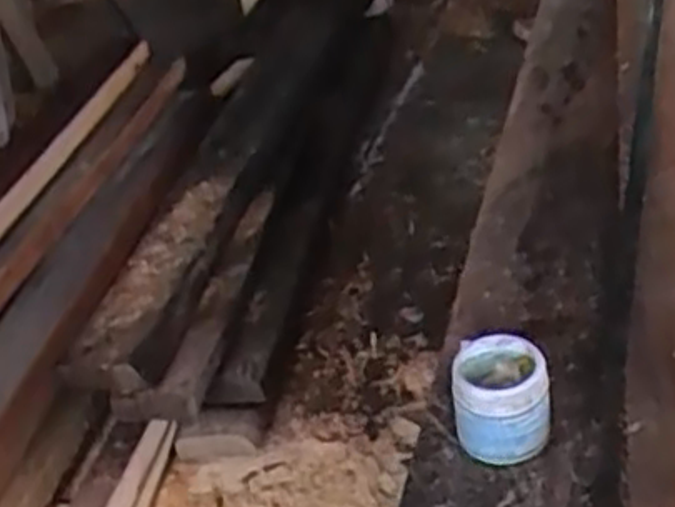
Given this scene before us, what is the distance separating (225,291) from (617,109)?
3.686 feet

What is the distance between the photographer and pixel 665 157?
92.7 centimetres

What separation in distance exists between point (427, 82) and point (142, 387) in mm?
1373

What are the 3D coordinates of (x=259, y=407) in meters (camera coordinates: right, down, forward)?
(-0.147, 0.289, 1.878)

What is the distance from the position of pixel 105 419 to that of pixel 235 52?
1039mm

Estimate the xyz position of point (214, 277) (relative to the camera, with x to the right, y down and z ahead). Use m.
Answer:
(-0.249, 0.049, 2.022)

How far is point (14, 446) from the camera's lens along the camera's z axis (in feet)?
5.851

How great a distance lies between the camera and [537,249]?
92.4 centimetres

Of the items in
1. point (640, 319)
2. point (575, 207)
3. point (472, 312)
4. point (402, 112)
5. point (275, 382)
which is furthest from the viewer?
point (402, 112)

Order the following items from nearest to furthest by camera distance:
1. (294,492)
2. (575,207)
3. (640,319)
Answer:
(640,319), (575,207), (294,492)

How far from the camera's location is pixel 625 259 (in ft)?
2.696

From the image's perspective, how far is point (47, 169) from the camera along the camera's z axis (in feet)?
6.233

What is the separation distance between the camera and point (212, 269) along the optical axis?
2.044 meters

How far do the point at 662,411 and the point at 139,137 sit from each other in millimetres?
1631

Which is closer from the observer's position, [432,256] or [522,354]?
[522,354]

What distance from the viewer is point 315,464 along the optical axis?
1866 millimetres

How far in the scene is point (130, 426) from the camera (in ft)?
6.168

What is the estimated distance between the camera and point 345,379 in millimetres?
2023

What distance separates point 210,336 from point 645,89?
1.071 metres

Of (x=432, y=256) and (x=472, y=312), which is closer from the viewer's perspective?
(x=472, y=312)

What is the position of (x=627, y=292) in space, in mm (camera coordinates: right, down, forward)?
(231, 31, 781)

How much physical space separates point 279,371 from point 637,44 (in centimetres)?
113.8
